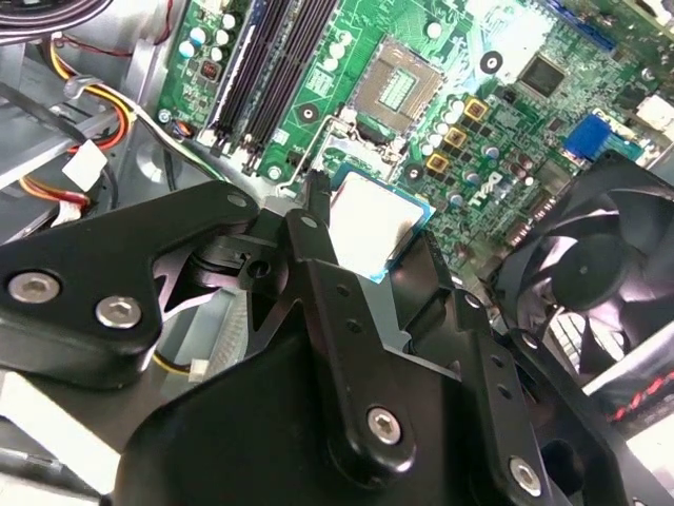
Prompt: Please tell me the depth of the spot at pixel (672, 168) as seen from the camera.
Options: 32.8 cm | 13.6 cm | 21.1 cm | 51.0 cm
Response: 21.1 cm

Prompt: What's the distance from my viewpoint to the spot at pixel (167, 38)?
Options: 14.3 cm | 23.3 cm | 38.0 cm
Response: 23.3 cm

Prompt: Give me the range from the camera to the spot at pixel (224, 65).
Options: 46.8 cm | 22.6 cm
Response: 22.6 cm

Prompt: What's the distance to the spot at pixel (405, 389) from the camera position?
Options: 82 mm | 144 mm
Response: 82 mm

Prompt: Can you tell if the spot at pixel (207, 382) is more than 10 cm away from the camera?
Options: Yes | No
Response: No

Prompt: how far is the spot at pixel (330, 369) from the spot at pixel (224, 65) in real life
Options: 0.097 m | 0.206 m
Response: 0.206 m

